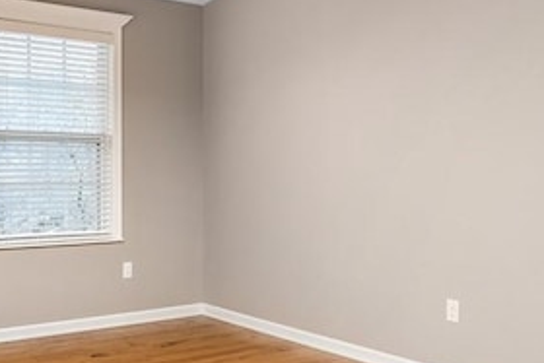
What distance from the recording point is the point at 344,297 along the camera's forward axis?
14.0ft

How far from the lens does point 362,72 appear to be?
4153 millimetres

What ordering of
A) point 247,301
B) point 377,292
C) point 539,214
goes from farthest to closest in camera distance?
point 247,301, point 377,292, point 539,214

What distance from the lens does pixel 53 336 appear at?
4434mm

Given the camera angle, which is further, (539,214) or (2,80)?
(2,80)

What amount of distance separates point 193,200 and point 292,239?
104cm

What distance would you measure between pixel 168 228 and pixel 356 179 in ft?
5.37

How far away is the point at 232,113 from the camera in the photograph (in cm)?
508

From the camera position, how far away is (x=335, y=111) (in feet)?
14.2

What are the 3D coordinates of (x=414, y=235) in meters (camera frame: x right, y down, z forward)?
(0.76, 0.30, 3.90)

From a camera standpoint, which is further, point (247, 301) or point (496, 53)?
point (247, 301)

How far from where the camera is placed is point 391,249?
4.01 m

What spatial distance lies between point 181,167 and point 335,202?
143 centimetres

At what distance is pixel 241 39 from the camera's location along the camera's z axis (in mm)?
4995

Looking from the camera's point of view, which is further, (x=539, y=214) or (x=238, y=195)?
(x=238, y=195)

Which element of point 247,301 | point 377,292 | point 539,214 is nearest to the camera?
point 539,214

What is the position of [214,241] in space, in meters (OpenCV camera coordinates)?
(-0.45, 0.46, 5.25)

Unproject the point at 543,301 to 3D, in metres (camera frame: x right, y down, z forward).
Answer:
(1.23, 0.55, 3.37)

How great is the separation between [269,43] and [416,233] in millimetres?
1725

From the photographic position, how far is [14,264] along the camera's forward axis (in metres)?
4.32

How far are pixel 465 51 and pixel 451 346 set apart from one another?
59.9 inches

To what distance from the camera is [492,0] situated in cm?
354

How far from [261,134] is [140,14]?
1282mm
